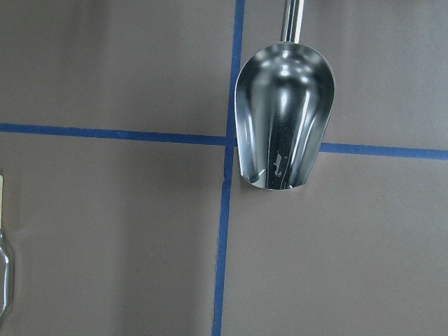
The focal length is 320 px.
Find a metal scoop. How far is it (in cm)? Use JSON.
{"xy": [285, 84], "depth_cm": 31.7}
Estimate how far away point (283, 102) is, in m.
0.321
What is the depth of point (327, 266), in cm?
35.2
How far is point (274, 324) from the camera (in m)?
0.354
